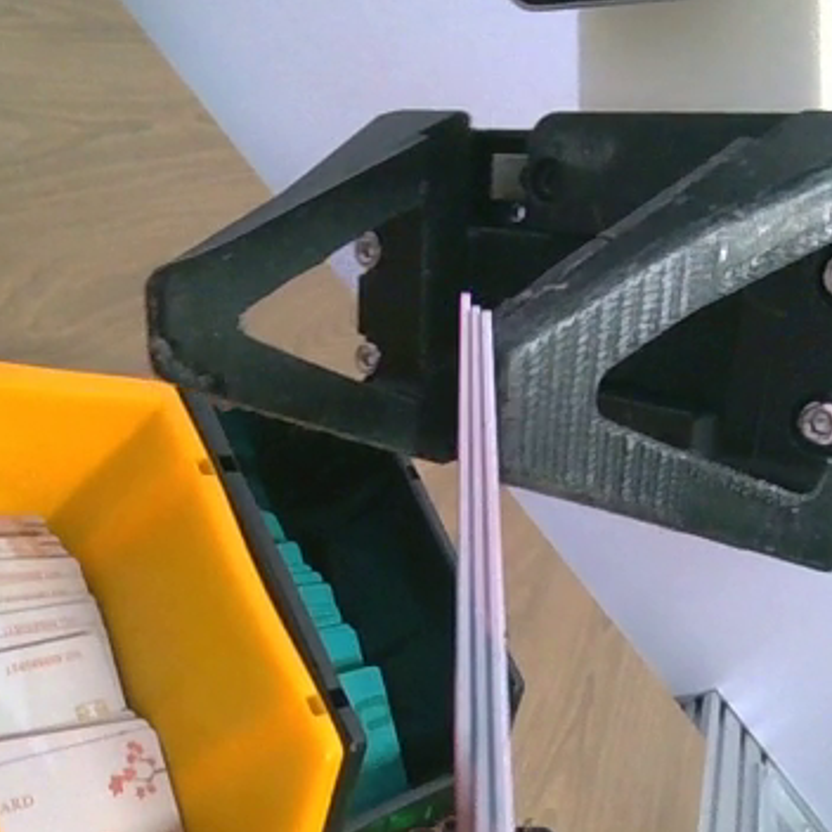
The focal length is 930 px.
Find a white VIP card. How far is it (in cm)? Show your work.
Position in the image: (53, 684)
Edges: (28, 647), (44, 728)
Apparent size = √((44 - 28)² + (728 - 647)²) = 83 px
Physical size ≈ 2.7 cm
Depth = focal length · physical size / apparent size = 930 · 2.7 / 83 = 30.3 cm
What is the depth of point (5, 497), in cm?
31.3
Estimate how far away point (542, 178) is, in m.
0.164
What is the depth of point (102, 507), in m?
0.325
